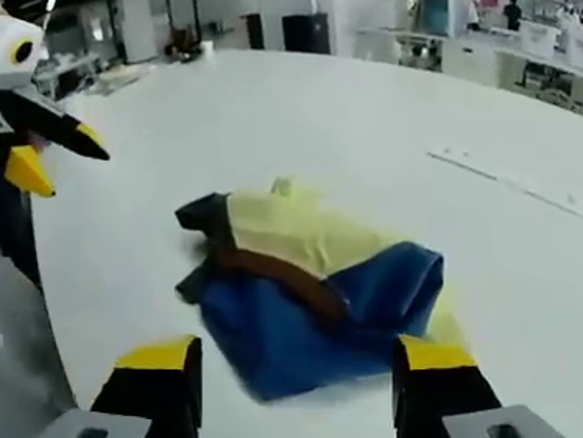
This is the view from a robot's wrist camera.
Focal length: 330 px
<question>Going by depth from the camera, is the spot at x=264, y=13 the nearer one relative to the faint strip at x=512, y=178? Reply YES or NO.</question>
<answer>NO</answer>
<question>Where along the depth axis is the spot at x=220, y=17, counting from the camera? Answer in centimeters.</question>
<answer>538.9 centimeters</answer>
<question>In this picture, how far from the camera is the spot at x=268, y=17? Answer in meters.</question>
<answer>2.989 meters</answer>
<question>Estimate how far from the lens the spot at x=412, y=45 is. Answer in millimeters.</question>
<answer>3651 millimeters</answer>
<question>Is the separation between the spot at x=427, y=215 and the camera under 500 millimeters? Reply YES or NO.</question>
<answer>YES</answer>
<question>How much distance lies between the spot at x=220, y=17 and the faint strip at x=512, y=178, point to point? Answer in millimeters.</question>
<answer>6466 millimeters</answer>
